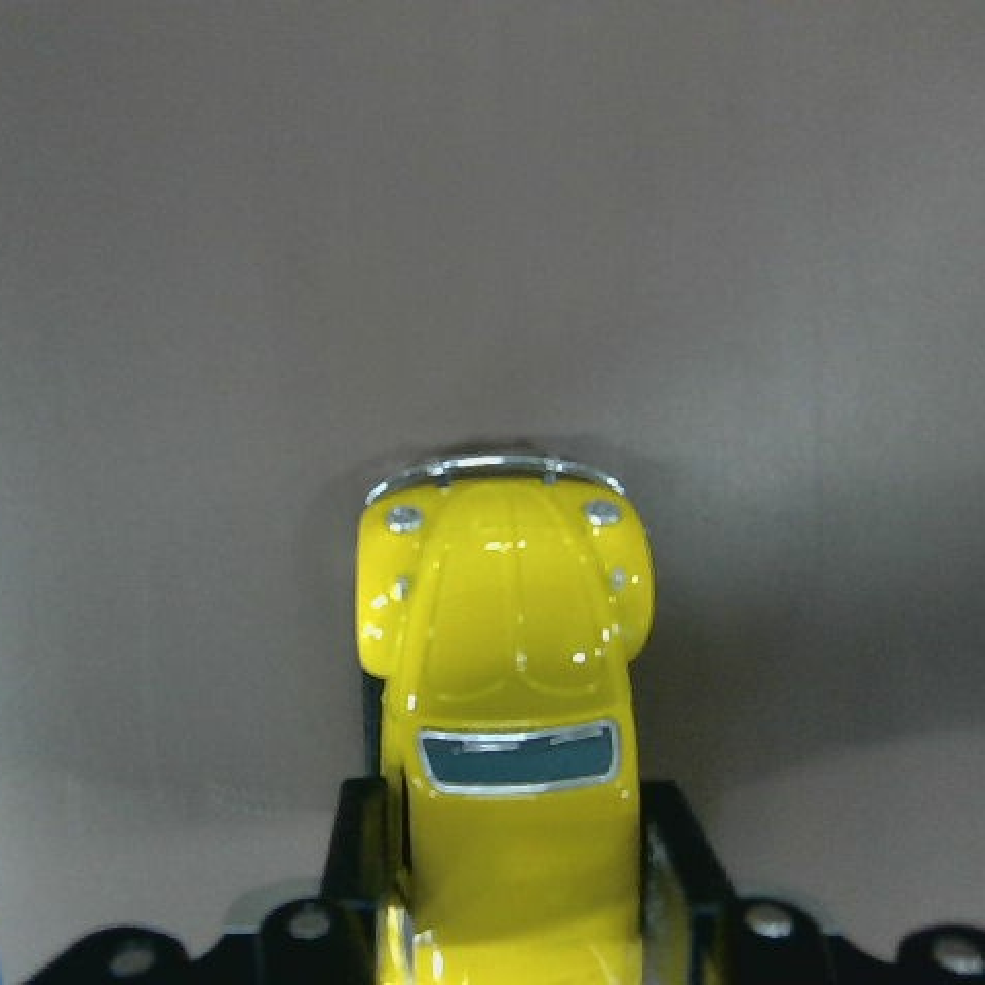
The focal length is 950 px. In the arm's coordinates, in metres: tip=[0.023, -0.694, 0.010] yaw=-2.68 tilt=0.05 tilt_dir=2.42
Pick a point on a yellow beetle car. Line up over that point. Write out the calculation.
Yellow beetle car: pixel (503, 565)
Where the gripper would land: (508, 836)
Gap right in the image ≈ -0.001 m
Gap up in the image ≈ 0.047 m
Image right, in the arm's axes = (cos(yaw), sin(yaw)) = (cos(-2.68), sin(-2.68)) = (-0.895, -0.445)
Image up, in the arm's axes = (-sin(yaw), cos(yaw)) = (0.445, -0.895)
Move = gap right × image right + gap up × image up = -0.001 × (-0.895, -0.445) + 0.047 × (0.445, -0.895) = (0.022, -0.042) m
New position = tip + move = (0.023, -0.694) + (0.022, -0.042) = (0.045, -0.736) m
Length of the move = √(0.022² + (-0.042)²) = 0.047 m
Lined up to begin with (within 0.02 m)? 0.047 ≥ 0.02, so no
